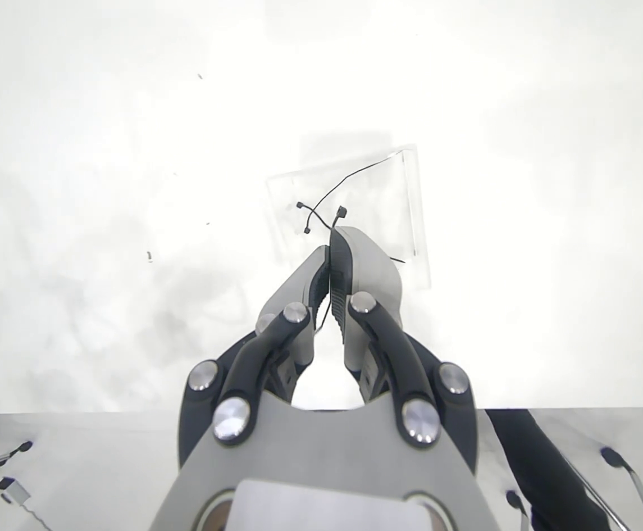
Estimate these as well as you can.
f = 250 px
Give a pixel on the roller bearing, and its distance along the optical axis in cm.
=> Roller bearing not visible
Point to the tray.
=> (414, 199)
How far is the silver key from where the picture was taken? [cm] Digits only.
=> No silver key in view
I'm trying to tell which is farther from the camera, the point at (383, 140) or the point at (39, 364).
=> point at (39, 364)
